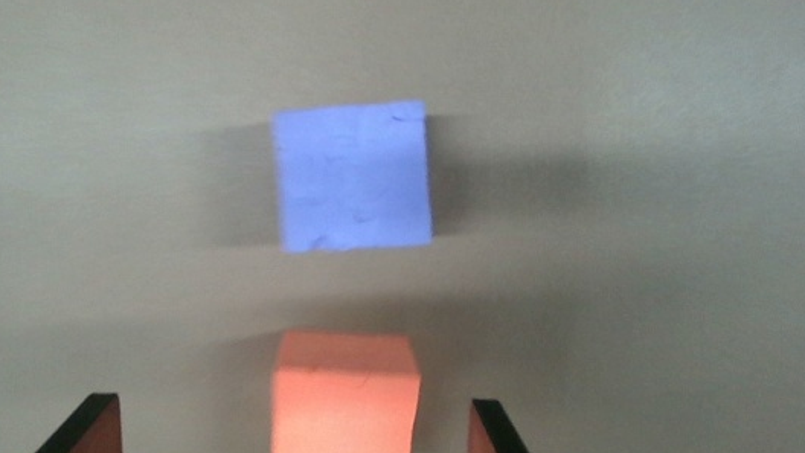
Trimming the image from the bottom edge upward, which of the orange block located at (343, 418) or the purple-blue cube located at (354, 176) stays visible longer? The purple-blue cube.
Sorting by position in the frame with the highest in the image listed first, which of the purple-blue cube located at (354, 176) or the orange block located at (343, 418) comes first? The purple-blue cube.
